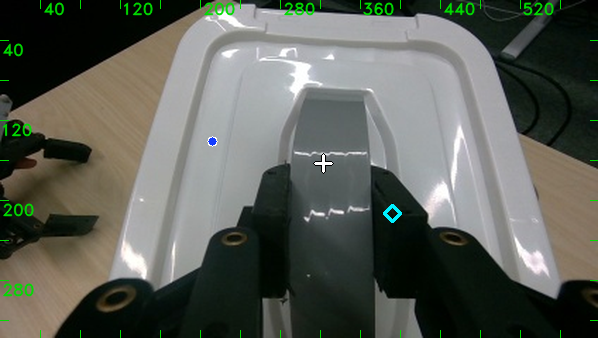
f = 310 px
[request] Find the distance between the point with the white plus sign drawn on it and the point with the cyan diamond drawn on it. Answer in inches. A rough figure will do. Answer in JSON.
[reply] {"answer_in": 1}
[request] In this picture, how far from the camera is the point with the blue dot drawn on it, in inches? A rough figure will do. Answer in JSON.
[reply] {"answer_in": 6}
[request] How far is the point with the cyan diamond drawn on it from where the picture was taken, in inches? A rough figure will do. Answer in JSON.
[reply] {"answer_in": 3}
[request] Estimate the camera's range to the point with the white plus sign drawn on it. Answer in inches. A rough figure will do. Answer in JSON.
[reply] {"answer_in": 4}
